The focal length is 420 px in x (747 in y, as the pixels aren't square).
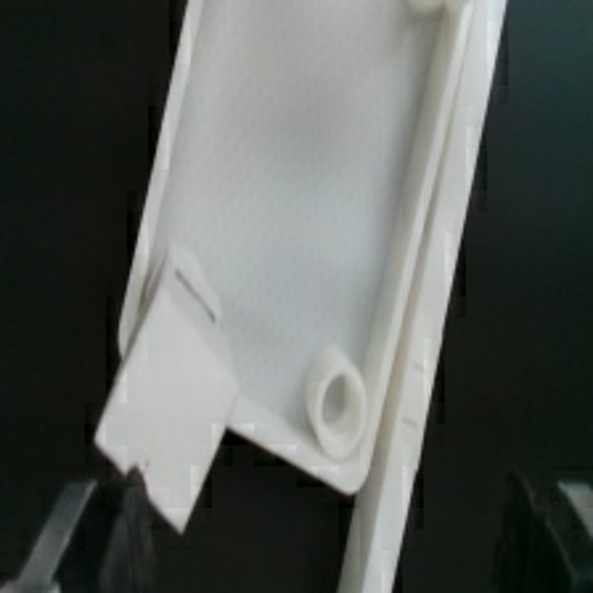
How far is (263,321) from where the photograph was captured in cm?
26.6

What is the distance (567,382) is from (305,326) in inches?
8.61

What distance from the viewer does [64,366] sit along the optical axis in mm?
239

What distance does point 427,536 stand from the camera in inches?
12.25

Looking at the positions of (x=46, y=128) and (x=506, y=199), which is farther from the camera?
(x=506, y=199)

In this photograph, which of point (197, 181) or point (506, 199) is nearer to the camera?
point (197, 181)

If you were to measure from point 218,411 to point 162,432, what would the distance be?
17 millimetres

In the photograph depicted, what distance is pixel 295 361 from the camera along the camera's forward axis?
27.3 centimetres

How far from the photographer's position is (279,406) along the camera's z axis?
0.272 metres

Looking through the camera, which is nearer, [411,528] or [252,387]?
[252,387]

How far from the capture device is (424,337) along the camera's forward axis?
0.268 metres

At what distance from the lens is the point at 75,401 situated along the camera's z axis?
24.2cm

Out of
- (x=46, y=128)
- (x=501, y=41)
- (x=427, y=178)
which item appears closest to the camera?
(x=46, y=128)

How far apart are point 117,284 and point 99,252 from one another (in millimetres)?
14

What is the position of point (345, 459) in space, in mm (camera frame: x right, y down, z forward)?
(28, 59, 261)

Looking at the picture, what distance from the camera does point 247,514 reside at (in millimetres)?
274

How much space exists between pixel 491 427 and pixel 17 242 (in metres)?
0.320

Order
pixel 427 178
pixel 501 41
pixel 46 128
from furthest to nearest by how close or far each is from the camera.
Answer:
1. pixel 501 41
2. pixel 427 178
3. pixel 46 128

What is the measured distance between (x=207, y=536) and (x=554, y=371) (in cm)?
27.0

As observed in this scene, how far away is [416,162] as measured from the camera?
276mm

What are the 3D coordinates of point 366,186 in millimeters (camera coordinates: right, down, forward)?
(44, -39, 276)

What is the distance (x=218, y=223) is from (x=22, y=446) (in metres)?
0.130

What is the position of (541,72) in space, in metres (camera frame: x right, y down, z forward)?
(0.174, -0.089, 0.304)
